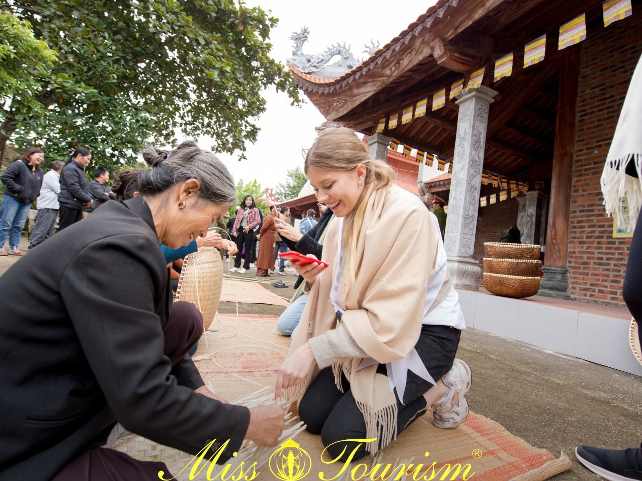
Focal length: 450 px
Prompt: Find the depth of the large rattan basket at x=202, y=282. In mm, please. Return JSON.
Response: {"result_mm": 1981}

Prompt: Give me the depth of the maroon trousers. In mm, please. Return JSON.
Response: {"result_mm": 914}

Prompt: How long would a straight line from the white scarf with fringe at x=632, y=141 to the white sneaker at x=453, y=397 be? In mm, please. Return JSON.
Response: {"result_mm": 940}

